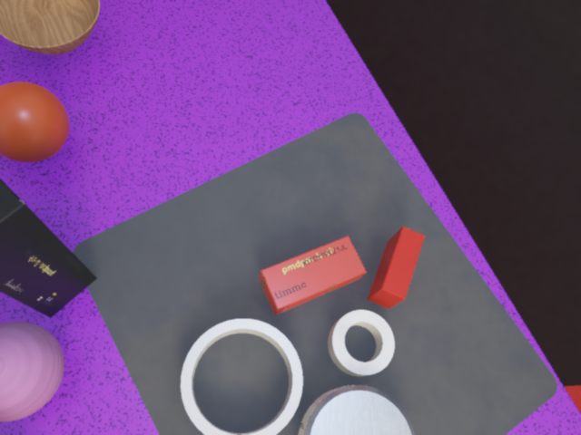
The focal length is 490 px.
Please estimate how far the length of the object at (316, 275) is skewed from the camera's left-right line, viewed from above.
Approximately 24°.
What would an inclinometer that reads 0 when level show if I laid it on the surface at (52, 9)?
Approximately 51°.
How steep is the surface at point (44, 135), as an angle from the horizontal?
Approximately 65°.
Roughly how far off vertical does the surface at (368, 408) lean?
Approximately 90°.
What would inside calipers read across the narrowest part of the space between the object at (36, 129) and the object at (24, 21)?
Approximately 3.8 centimetres.
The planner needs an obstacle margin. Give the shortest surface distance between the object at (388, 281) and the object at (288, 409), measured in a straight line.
Approximately 8.1 centimetres.
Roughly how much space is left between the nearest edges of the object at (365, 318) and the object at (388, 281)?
Approximately 1.4 centimetres.
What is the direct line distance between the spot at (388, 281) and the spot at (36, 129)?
Approximately 30.4 centimetres.
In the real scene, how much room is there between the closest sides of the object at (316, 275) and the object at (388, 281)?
Approximately 1.3 centimetres.
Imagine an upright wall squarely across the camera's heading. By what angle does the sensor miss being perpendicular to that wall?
Approximately 22°.
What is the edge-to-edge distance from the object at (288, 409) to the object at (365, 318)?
Approximately 3.0 centimetres.
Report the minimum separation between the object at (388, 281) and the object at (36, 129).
Approximately 29.2 centimetres.
